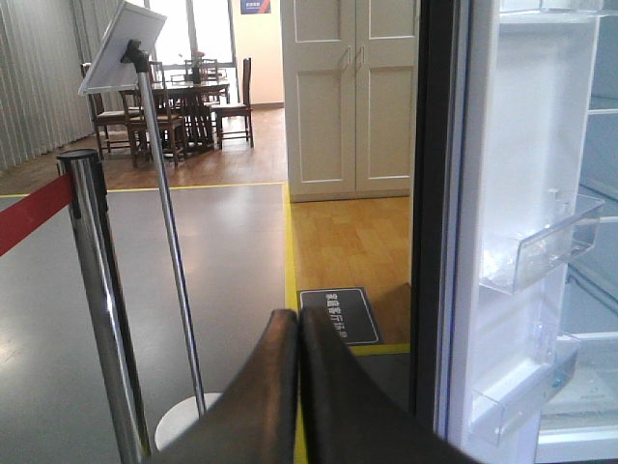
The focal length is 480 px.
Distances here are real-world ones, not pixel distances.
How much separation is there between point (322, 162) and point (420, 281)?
2.668m

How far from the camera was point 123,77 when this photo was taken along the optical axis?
3.770 feet

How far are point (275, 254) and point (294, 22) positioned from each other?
152.1 centimetres

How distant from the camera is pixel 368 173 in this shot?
339.8 centimetres

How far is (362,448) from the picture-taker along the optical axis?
0.063 meters

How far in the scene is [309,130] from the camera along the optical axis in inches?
129.96

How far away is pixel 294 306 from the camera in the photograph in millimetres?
2038

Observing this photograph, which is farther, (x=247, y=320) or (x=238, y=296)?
(x=238, y=296)

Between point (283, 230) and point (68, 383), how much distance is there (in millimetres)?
1524

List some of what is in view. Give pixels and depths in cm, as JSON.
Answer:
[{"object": "tilted sign board", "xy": [130, 43], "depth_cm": 108.2}, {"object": "red belt", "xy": [29, 208], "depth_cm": 64.5}, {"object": "black floor mat", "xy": [338, 314], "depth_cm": 195.8}, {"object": "door", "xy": [430, 222], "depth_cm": 70.8}]

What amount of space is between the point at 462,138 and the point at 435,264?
19.0cm

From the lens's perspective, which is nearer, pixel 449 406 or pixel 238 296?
pixel 449 406

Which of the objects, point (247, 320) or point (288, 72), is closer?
point (247, 320)

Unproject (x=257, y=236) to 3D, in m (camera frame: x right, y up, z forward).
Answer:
(-0.240, -0.151, 2.858)

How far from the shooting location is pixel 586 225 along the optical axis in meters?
0.788

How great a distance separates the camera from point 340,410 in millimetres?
73

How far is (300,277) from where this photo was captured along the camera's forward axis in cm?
230.5

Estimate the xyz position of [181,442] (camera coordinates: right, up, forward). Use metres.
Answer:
(-0.015, -0.030, 0.062)
